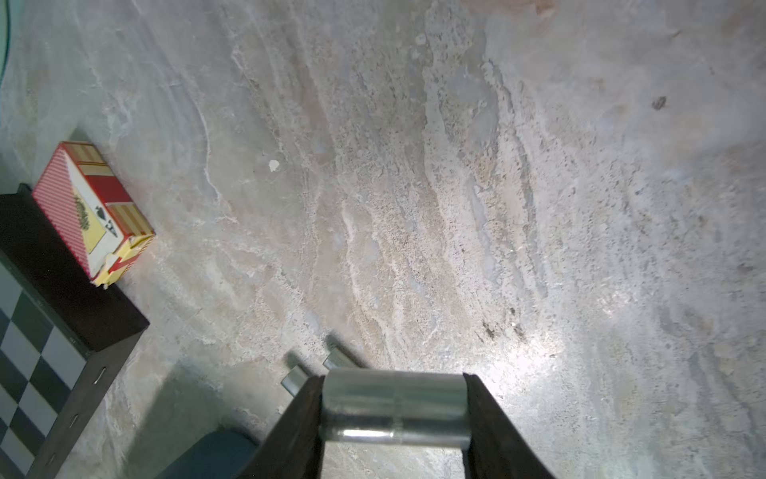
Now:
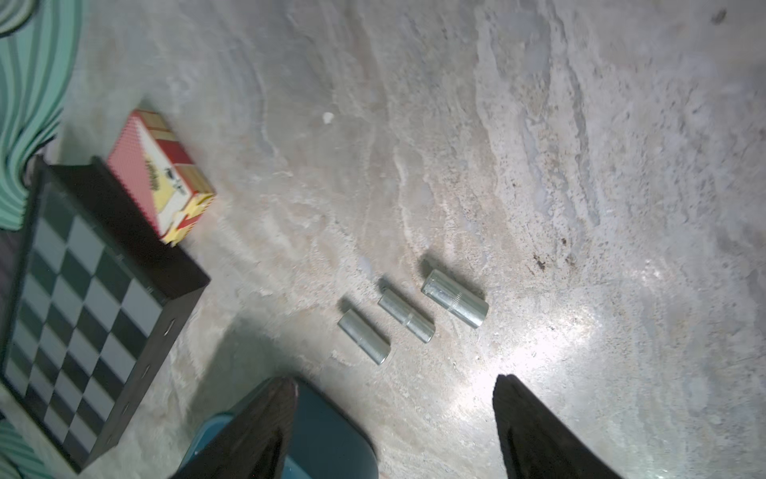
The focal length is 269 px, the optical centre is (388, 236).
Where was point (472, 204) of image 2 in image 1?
[421, 266]
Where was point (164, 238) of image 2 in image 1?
[95, 281]
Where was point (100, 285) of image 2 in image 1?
[18, 330]
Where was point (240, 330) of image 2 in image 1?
[181, 378]
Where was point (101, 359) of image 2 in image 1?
[19, 410]
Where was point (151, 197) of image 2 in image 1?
[80, 236]
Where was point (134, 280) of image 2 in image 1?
[55, 329]
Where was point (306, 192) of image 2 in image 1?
[252, 240]
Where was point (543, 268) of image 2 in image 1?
[493, 337]
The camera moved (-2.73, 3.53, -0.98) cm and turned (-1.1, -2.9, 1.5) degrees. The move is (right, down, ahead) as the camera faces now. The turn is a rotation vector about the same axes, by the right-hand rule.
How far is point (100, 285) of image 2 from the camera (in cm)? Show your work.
In image 1: (18, 330)
Lens distortion: small
Corrected for the turn = (18, 330) rotated by (1.1, 2.9, -1.5) degrees = (59, 327)
Parallax in y = 327 - 285 = 42 px
Pixels from centre = 327 - 236 = 91 px
Depth = (focal length * move down - pixels from centre * move ahead) / parallax = (269 * 3.53 - 91 * (-0.98)) / 42 = (949.57 - (-89.18)) / 42 = 1038.75 / 42 = 24.7 cm
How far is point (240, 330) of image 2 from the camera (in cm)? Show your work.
In image 1: (181, 378)
Lens distortion: small, but non-square pixels can throw off triangulation
Estimated depth: about 27.3 cm
